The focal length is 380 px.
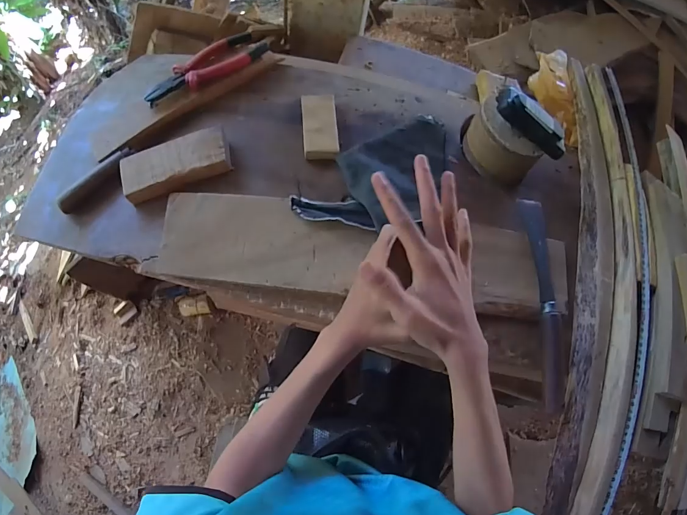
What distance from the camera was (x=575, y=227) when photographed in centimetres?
48.0

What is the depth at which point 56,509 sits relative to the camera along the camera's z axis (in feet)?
2.885

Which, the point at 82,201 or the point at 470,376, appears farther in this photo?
the point at 82,201

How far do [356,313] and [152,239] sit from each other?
10.00 inches

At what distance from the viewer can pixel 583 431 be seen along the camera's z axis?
0.359m

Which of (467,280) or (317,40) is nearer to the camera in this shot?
(467,280)

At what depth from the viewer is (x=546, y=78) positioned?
0.564m

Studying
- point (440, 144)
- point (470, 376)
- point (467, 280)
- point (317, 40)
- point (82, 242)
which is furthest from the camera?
point (317, 40)

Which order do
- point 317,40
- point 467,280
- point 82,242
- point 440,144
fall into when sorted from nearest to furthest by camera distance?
point 467,280
point 82,242
point 440,144
point 317,40

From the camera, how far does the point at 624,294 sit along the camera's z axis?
416 mm

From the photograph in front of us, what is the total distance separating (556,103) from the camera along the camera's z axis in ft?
1.885

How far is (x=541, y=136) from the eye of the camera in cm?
41.0

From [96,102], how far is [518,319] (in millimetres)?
666

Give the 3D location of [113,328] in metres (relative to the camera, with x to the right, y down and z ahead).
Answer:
(-0.792, 0.243, 1.114)

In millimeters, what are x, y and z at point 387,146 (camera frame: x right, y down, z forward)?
(57, -137, 455)

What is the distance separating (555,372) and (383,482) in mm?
230

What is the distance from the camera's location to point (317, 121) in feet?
1.496

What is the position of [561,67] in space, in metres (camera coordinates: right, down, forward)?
(0.458, -0.384, 0.598)

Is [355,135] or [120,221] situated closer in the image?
[120,221]

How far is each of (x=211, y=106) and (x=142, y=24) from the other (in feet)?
0.863

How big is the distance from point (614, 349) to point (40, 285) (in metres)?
2.102

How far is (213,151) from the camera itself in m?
0.418

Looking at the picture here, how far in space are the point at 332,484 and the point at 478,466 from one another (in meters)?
0.156
